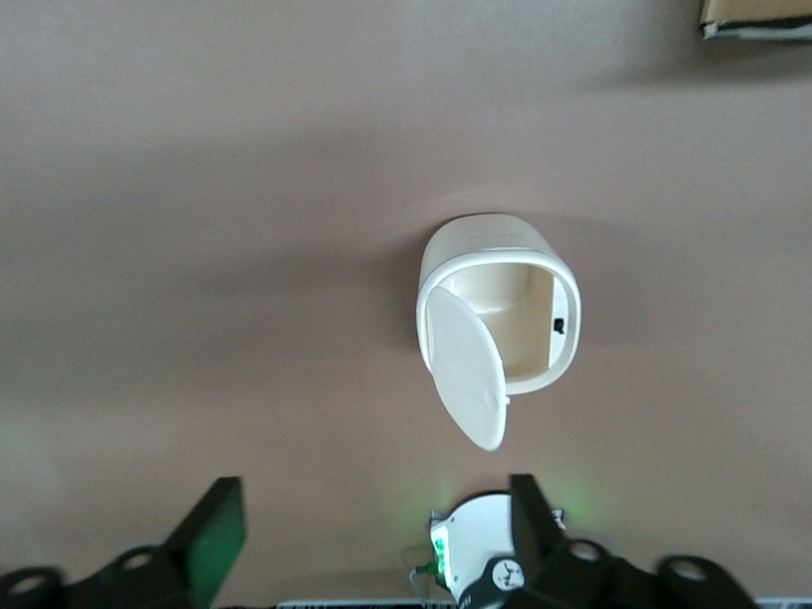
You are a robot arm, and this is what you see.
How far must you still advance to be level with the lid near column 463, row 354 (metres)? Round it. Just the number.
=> 0.22
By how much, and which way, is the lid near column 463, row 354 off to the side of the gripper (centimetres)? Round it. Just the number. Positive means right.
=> 5
